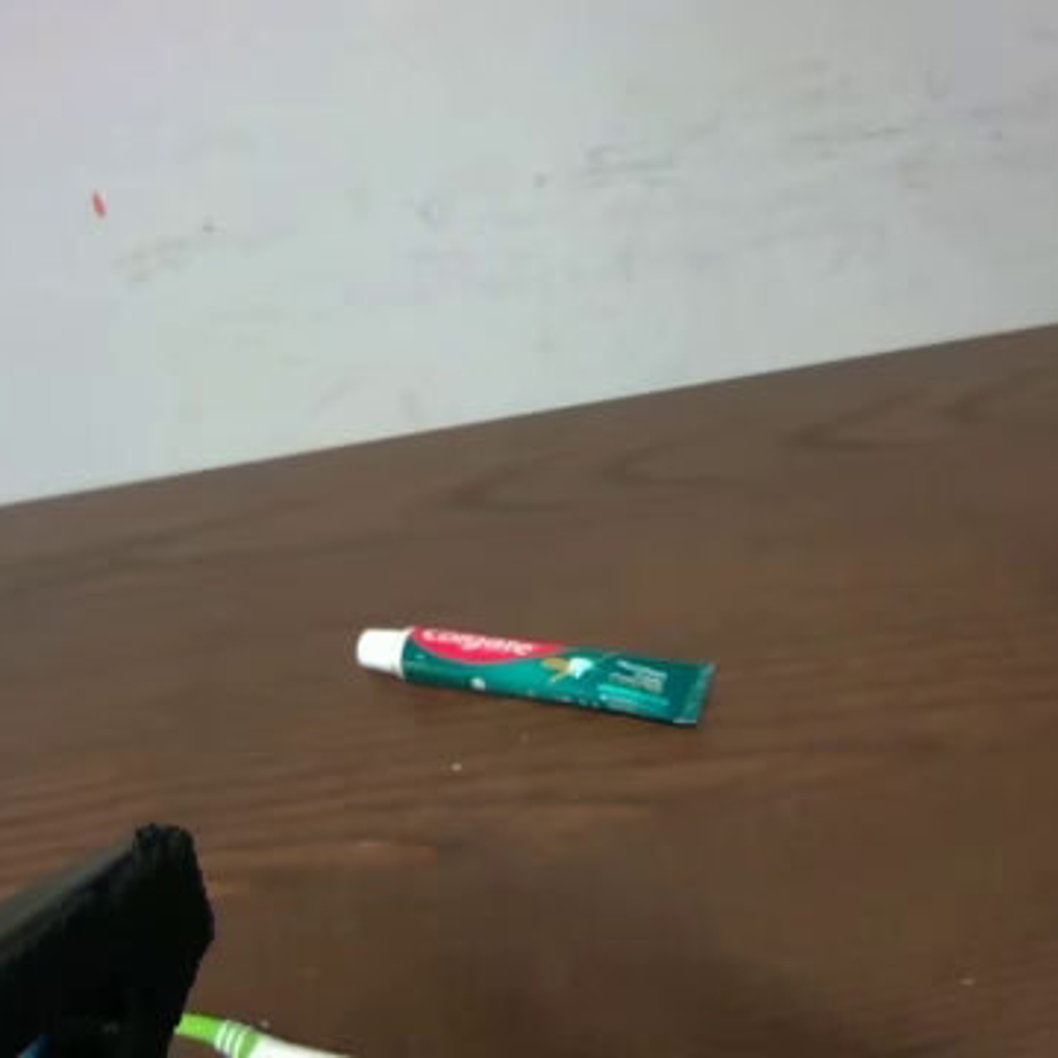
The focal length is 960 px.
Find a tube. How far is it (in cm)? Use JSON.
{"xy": [609, 680], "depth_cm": 36.4}
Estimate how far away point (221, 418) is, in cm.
59.0
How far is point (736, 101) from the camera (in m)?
0.542
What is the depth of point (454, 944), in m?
0.288
